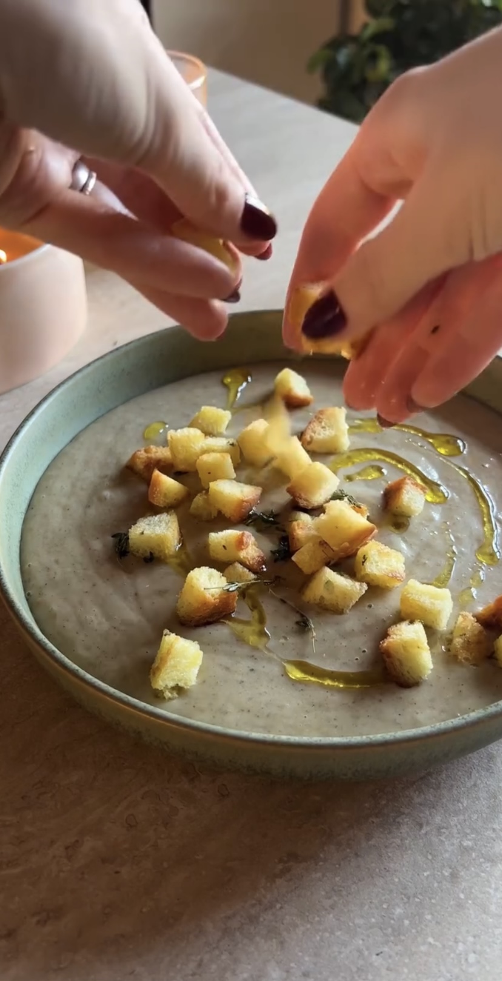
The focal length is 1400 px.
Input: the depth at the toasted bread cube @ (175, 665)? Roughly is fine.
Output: about 44cm
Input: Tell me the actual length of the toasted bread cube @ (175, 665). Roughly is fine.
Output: about 2cm
